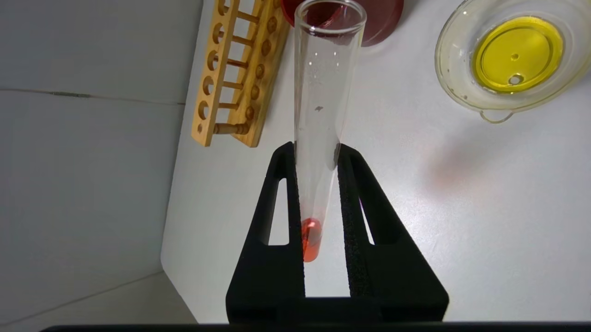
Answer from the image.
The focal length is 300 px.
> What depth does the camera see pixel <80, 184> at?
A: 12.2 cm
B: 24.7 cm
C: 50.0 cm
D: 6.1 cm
C
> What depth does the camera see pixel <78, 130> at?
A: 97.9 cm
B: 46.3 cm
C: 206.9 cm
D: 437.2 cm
B
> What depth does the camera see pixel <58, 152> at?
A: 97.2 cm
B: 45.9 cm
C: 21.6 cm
B
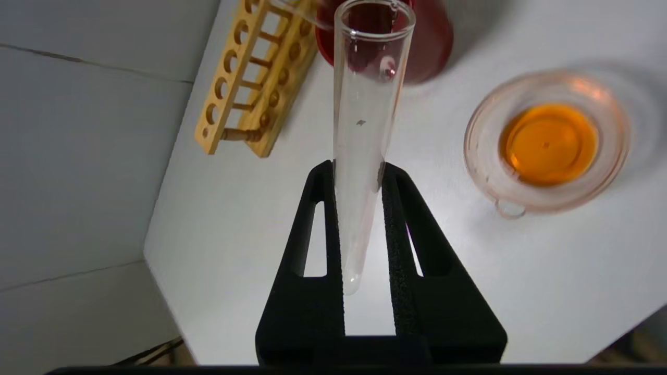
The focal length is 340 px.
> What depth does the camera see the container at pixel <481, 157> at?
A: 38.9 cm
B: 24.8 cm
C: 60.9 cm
B
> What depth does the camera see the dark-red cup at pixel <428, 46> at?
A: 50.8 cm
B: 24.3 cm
B
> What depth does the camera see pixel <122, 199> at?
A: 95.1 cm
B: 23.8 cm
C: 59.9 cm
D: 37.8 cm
C
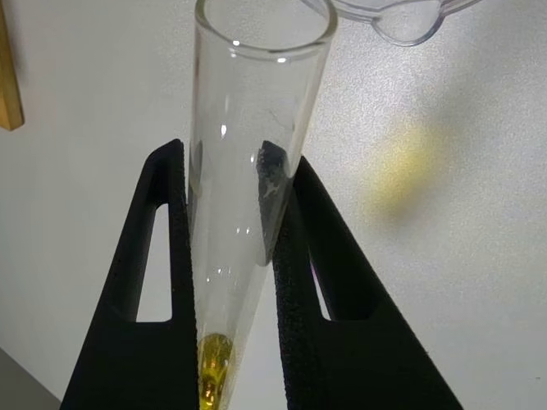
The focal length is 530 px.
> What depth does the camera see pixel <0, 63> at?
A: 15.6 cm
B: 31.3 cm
B
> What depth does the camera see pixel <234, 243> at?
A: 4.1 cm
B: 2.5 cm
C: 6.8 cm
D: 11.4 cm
D
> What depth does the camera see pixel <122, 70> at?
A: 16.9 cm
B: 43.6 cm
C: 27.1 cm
C
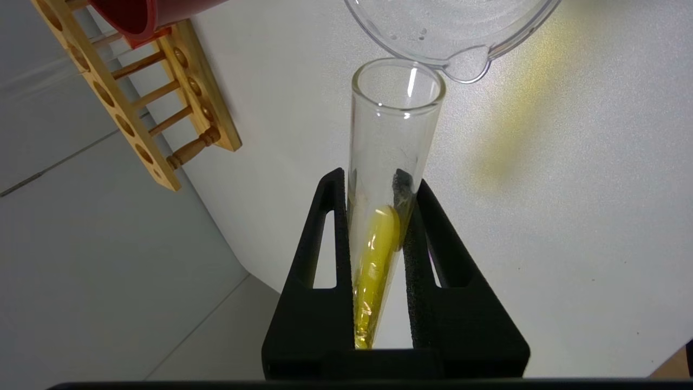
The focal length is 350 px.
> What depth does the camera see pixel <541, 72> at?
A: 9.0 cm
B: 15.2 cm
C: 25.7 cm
B
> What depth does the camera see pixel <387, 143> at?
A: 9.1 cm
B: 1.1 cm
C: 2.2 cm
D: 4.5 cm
A
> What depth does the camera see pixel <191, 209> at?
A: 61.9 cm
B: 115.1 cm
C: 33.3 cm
A
